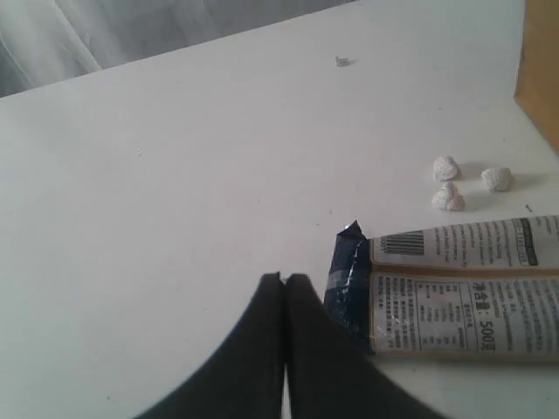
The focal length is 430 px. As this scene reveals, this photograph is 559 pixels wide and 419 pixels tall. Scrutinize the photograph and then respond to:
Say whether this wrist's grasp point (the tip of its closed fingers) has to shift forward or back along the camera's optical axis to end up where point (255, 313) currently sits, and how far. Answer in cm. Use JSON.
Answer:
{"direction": "back", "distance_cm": 2.8}

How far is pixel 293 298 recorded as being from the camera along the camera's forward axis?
0.099 metres

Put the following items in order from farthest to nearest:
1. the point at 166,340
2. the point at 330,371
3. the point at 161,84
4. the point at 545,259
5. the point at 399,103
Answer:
the point at 161,84 → the point at 399,103 → the point at 166,340 → the point at 545,259 → the point at 330,371

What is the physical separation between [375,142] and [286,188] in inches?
3.17

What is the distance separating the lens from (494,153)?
29.8 centimetres

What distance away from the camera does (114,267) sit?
0.320 meters

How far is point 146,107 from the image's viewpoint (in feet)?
1.736

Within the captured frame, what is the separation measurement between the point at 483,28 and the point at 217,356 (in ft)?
1.444

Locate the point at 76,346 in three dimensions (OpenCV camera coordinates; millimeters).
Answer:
(-128, 99, 275)

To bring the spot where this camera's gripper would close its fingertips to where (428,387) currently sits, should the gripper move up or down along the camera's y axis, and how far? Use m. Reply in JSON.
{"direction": "down", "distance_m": 0.057}

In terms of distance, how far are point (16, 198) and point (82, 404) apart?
282mm

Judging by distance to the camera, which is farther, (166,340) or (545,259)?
(166,340)

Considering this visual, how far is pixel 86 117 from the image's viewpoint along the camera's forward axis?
0.563 m

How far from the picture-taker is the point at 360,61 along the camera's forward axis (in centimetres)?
45.0

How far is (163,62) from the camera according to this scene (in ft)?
2.062

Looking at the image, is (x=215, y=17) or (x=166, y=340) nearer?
(x=166, y=340)

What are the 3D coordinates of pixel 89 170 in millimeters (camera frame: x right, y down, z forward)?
(-196, -20, 448)

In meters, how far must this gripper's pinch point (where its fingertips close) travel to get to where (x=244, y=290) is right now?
0.155

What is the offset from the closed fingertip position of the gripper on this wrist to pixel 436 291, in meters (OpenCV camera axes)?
(0.055, 0.005, 0.036)

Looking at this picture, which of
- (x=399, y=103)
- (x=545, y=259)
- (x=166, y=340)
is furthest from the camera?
(x=399, y=103)

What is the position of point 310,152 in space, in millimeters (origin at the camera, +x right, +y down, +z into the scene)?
(27, -32, 362)

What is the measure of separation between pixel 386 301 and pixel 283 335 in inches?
3.27

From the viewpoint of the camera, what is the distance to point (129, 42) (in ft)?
2.255

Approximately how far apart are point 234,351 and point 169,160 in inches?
14.18

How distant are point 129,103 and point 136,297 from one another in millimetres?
338

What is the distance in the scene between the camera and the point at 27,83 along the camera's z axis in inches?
30.04

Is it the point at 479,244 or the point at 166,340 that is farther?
the point at 166,340
